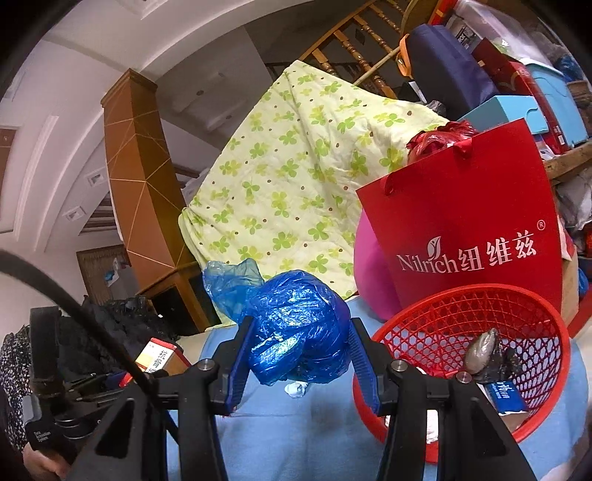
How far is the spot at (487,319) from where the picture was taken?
225 millimeters

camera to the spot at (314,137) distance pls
918 millimeters

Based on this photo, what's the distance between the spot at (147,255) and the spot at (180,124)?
2256 millimeters

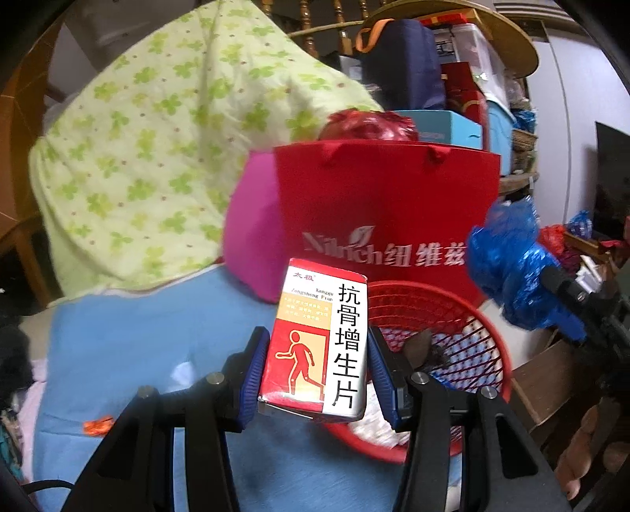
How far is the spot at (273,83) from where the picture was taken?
559 millimeters

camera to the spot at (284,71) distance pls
562 millimeters

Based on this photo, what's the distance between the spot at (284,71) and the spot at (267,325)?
737 millimeters

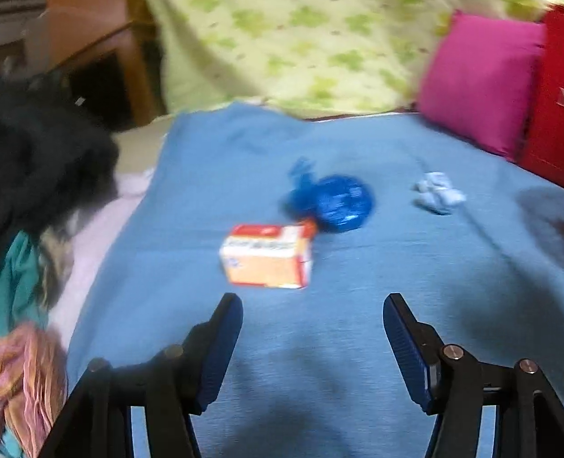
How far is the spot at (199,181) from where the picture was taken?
499 millimeters

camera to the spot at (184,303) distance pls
276 millimeters

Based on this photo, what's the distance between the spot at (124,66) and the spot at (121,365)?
908 millimeters

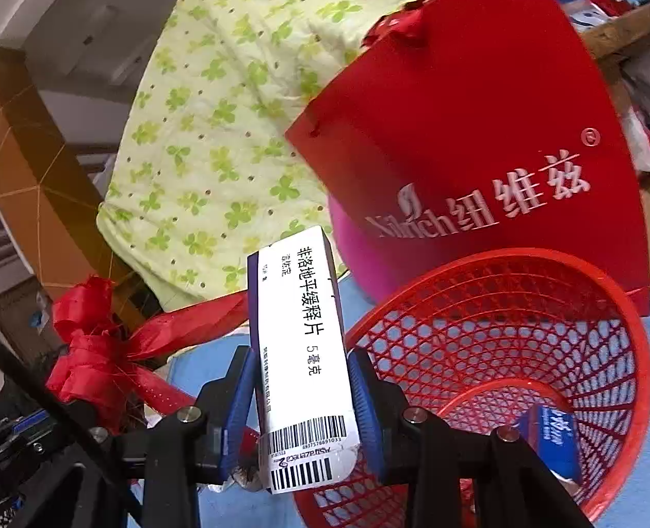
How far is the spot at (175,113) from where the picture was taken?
1043 millimeters

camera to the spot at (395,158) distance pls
248 millimeters

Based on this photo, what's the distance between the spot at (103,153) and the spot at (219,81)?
3423 millimeters

